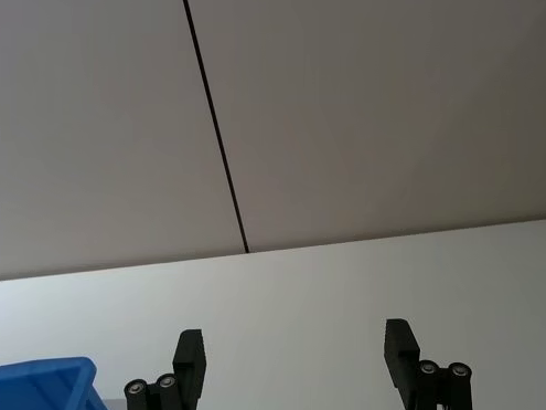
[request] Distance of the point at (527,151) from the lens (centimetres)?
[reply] The estimated depth of the point at (527,151) from the camera is 47.3 cm.
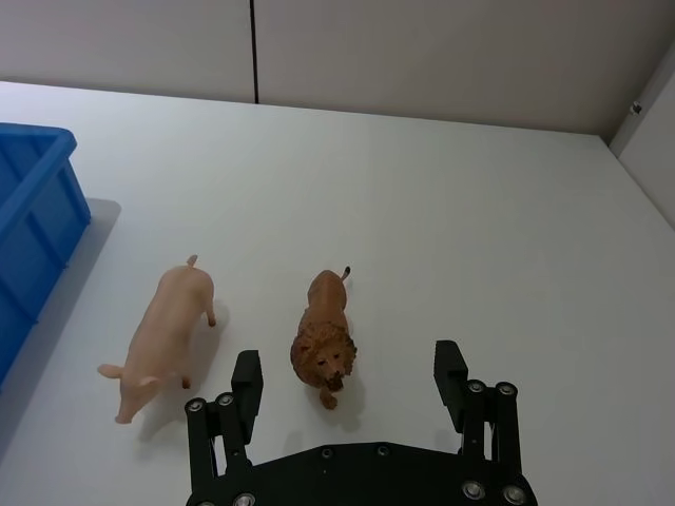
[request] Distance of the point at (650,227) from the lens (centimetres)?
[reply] The estimated depth of the point at (650,227) from the camera is 42.0 cm.
